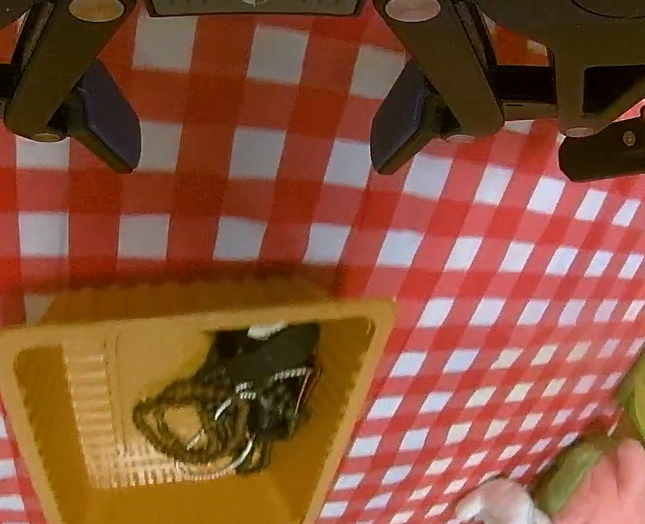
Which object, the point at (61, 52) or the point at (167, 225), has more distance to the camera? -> The point at (167, 225)
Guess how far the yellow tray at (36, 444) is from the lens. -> 10.3 in
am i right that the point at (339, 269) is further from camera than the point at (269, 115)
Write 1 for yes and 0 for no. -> 1
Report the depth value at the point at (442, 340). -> 16.8 in
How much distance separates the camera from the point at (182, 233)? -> 11.5 in
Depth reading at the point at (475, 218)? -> 14.1 in
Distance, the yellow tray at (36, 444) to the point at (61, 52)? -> 10.6 in
